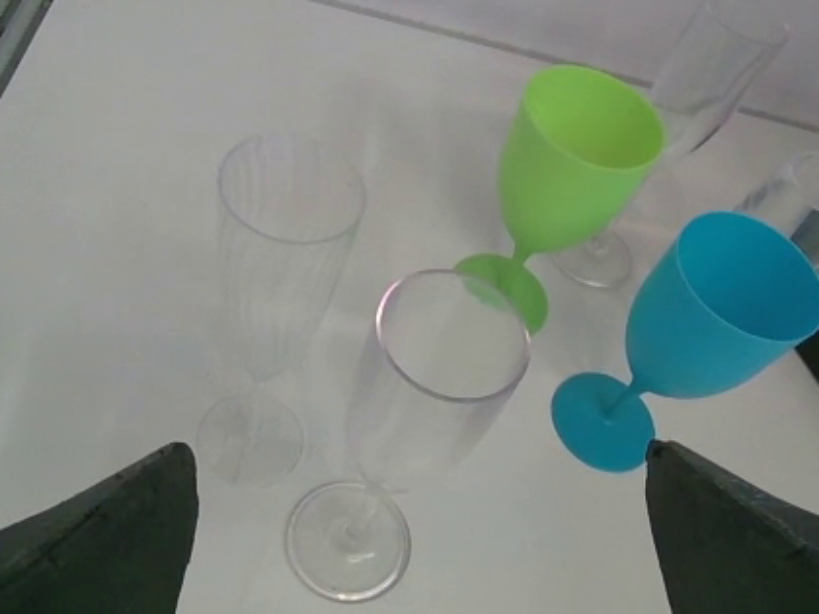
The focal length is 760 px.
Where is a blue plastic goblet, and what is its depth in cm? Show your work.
Pixel: (730, 299)
Endpoints: (556, 426), (795, 245)
Apparent span = sqrt((795 - 556)**2 + (426 - 245)**2) = 300 px
Physical span ~ 18.3 cm
Distance = focal length * physical span / apparent span = 760 * 18.3 / 300 = 46.4 cm
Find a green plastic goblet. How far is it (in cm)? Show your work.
Pixel: (562, 172)
Endpoints: (502, 154), (606, 227)
Apparent span = sqrt((606 - 502)**2 + (227 - 154)**2) = 127 px
Physical span ~ 7.3 cm
Distance = focal length * physical span / apparent span = 760 * 7.3 / 127 = 43.7 cm
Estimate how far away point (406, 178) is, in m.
0.59
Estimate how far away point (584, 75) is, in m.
0.43
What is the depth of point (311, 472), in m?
0.44
